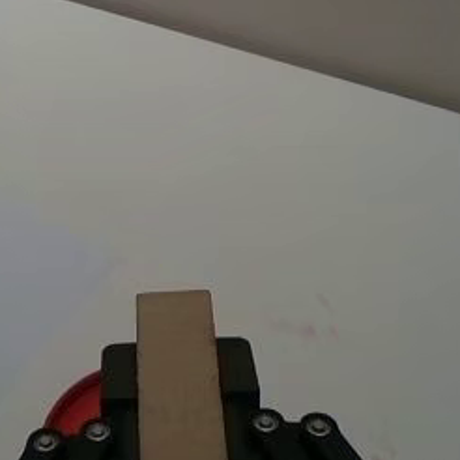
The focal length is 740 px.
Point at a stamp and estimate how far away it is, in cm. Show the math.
Pixel: (178, 401)
Edge pixels: (139, 404), (221, 401)
Size in the image = sqrt((221 - 139)^2 + (404 - 401)^2) = 82 px
Real size: about 1.7 cm
Depth = focal length * real size / size in the image = 740 * 1.7 / 82 = 15.3 cm
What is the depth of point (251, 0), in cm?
41.2
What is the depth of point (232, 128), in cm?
35.9
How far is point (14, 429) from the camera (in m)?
0.23
